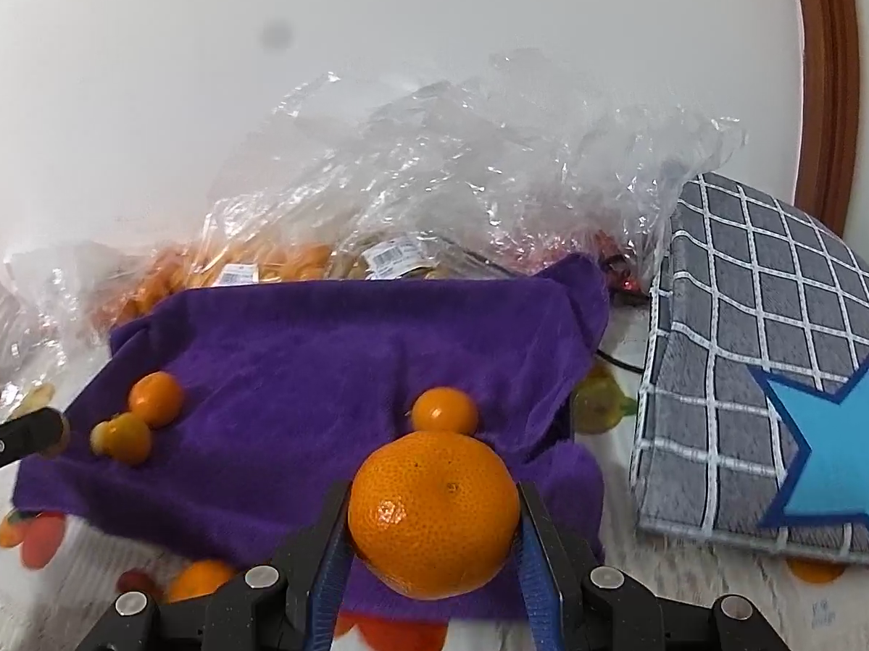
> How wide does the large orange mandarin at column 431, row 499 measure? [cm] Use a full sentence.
The large orange mandarin at column 431, row 499 measures 4.1 cm across.
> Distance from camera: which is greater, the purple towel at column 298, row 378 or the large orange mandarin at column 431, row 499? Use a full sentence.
Comparing the large orange mandarin at column 431, row 499 and the purple towel at column 298, row 378, the more distant object is the purple towel.
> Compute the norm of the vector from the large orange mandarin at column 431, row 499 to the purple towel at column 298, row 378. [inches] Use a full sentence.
distance from the large orange mandarin at column 431, row 499 to the purple towel at column 298, row 378 is roughly 8.5 in
